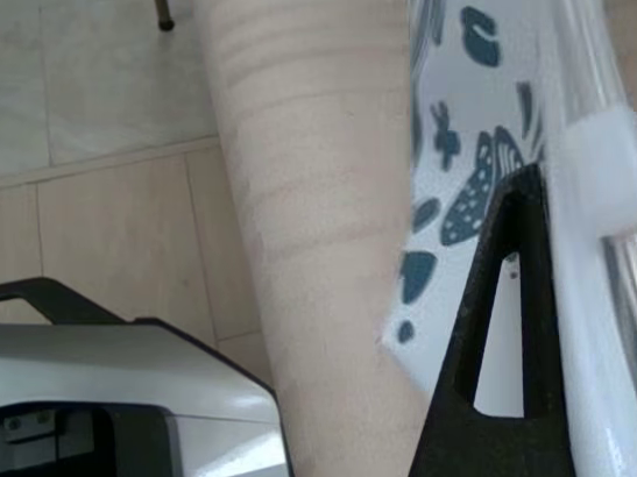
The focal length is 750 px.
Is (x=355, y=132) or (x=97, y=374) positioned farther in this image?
(x=97, y=374)

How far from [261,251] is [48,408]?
622 millimetres

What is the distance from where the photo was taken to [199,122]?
121.5 centimetres

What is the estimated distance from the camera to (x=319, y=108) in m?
0.249

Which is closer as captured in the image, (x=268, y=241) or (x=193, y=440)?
(x=268, y=241)

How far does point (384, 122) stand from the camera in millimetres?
245

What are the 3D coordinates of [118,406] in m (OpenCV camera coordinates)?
(-0.180, 0.157, 0.764)

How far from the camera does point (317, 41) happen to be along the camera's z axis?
0.263 m

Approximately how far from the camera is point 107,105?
1.245m

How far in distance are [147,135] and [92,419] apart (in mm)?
538

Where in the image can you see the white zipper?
(607, 173)

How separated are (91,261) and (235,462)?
19.28 inches

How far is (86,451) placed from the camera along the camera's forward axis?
2.578ft

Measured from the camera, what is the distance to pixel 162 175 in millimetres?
1175

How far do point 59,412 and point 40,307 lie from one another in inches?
4.49

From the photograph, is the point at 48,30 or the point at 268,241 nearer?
the point at 268,241

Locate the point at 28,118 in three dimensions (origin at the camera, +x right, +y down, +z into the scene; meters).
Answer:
(-0.424, -0.183, 1.247)

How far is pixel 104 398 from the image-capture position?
0.767 meters
